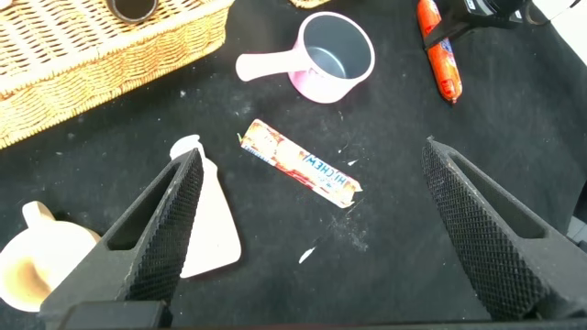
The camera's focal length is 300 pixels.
[INFO] distance from camera to the spot at pixel (307, 247) (millimetres): 286
[INFO] Euclidean distance the spot at pixel (525, 125) to the spot at pixel (307, 247) (millimetres): 418
[INFO] real distance the spot at pixel (150, 162) to the spot at pixel (498, 56) (millimetres): 562
[INFO] estimated depth of the spot at pixel (304, 163) (millimetres): 292
[INFO] farther target (the spot at pixel (489, 167), the spot at pixel (498, 56)): spot at pixel (498, 56)
